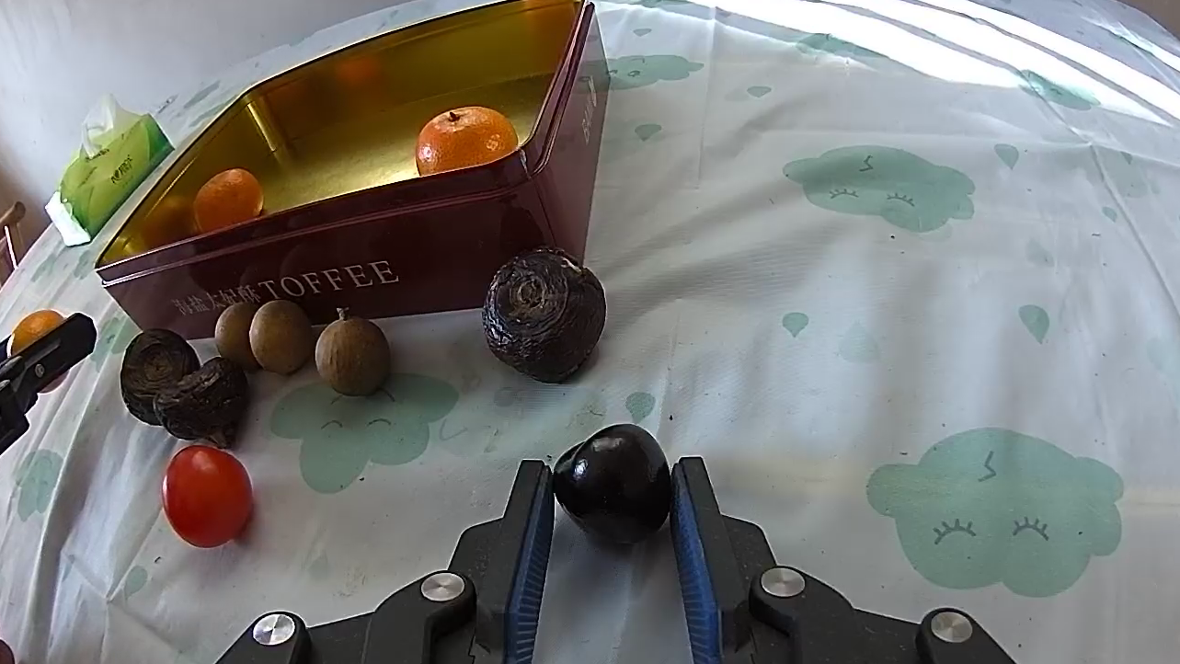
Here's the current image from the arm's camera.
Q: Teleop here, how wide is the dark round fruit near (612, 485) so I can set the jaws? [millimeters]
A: About 23 millimeters across.
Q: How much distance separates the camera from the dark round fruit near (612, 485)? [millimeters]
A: About 108 millimeters from the camera.
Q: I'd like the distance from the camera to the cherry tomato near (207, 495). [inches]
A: 5.0 inches or so.
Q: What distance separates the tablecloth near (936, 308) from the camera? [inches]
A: I'd say 5.7 inches.
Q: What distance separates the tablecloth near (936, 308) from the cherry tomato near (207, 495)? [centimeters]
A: Looks like 21.8 centimeters.
